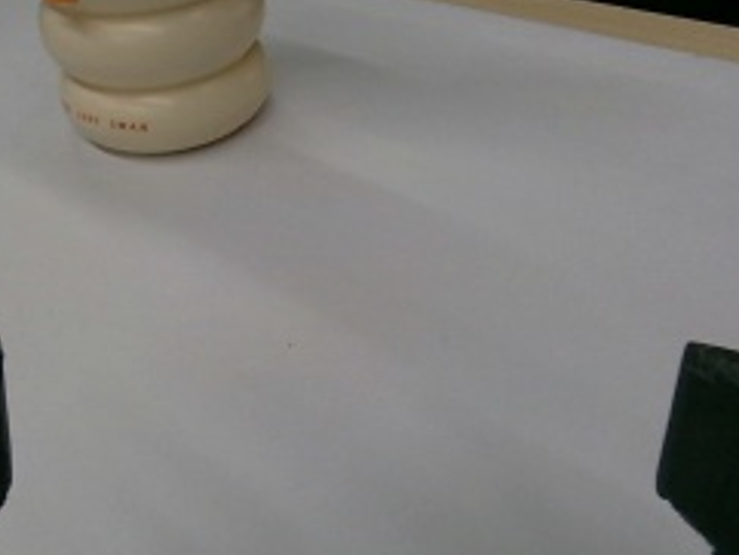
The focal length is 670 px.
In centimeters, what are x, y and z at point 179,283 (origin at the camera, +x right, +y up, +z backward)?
(-7.1, -0.2, -24.2)

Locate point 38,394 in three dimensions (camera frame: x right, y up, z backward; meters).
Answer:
(-0.107, -0.038, -0.202)

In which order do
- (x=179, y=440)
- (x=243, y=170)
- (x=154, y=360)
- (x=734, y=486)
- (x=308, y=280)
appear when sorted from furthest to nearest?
(x=243, y=170)
(x=308, y=280)
(x=154, y=360)
(x=179, y=440)
(x=734, y=486)

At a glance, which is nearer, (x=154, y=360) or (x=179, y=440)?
(x=179, y=440)

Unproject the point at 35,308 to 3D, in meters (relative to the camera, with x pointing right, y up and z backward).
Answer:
(-0.123, -0.011, -0.231)

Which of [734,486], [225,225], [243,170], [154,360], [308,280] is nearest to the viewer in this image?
[734,486]

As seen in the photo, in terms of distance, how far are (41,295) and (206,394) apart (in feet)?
0.274

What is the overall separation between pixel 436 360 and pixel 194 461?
0.270ft

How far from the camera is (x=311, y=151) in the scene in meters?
0.309

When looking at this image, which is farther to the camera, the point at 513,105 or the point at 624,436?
the point at 513,105

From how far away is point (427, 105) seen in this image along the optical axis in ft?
1.113

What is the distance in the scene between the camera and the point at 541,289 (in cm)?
24.3

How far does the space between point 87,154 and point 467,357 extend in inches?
8.12

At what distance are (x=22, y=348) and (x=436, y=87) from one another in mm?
238

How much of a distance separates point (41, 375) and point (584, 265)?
0.634ft

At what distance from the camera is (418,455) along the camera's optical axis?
7.55 inches

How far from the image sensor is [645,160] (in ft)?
0.993

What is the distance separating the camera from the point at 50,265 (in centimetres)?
24.8

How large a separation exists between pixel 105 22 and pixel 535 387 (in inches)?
8.34

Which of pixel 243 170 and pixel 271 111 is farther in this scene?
pixel 271 111

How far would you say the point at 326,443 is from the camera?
0.634ft

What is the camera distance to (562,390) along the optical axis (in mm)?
210

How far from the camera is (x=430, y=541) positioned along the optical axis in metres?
0.173
